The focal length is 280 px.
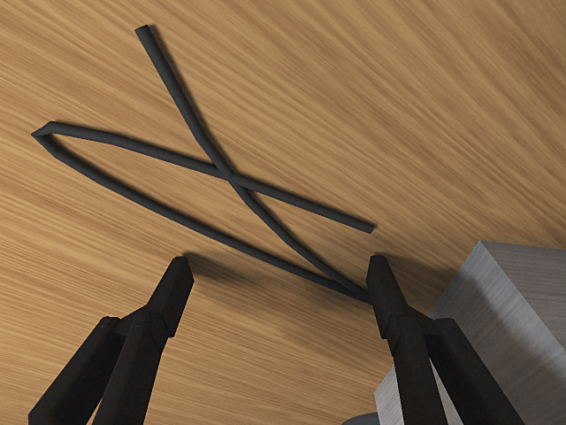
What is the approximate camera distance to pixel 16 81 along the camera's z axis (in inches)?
4.25

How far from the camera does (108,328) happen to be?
4.65 inches

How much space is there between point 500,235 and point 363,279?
0.071m

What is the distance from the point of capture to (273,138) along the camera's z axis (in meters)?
0.117

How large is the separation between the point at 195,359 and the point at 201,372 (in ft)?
0.069

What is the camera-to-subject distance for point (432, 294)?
169 millimetres

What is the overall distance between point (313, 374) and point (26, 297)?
216 millimetres

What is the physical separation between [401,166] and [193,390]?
26.8cm

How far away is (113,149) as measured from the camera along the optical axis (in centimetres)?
12.3

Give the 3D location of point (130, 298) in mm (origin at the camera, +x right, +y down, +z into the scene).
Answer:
(-99, 56, 185)

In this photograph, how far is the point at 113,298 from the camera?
18.6cm

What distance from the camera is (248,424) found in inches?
12.14

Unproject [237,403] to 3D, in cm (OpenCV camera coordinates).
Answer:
(-4.4, 18.6, 27.6)

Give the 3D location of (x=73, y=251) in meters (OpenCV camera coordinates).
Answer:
(-0.119, 0.022, 0.161)

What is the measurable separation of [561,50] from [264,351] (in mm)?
227

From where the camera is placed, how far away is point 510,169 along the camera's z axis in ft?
0.394

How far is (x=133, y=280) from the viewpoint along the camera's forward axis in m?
0.174
